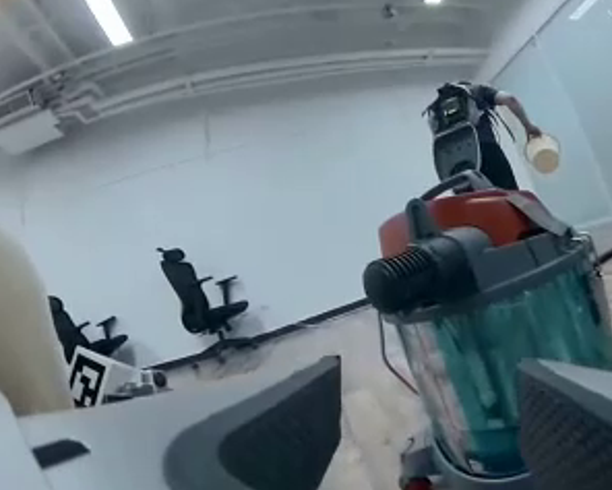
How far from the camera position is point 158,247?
3738 millimetres

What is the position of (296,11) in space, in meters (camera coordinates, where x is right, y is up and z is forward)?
(-0.263, 2.401, 2.887)

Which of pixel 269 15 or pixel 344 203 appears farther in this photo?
pixel 344 203

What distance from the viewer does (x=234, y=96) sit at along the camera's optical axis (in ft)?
13.079

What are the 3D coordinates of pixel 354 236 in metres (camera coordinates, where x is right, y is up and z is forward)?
(0.557, 0.094, 3.670)

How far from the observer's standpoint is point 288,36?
12.543 ft

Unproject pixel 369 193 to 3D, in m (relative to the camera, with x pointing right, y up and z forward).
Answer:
(0.743, 0.629, 3.736)

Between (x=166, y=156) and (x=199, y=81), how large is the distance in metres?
0.993

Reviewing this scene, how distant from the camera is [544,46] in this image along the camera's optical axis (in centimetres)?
245.8

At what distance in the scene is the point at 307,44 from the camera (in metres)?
3.807

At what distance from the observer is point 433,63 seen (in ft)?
11.827

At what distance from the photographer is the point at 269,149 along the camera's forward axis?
151.68 inches

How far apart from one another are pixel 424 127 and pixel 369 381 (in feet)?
12.025

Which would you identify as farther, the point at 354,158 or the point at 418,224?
the point at 354,158

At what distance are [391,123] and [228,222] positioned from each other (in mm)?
2390

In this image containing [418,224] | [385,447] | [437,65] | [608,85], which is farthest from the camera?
[437,65]

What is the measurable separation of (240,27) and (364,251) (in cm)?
313.7

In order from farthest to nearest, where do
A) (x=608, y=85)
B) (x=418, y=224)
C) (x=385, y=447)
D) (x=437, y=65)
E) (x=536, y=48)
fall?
1. (x=437, y=65)
2. (x=536, y=48)
3. (x=608, y=85)
4. (x=385, y=447)
5. (x=418, y=224)

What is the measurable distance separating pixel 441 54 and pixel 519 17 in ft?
3.828

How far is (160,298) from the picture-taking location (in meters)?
3.653

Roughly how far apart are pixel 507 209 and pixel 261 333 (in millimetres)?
3472

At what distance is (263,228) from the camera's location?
371.8cm

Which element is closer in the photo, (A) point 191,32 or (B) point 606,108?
(B) point 606,108
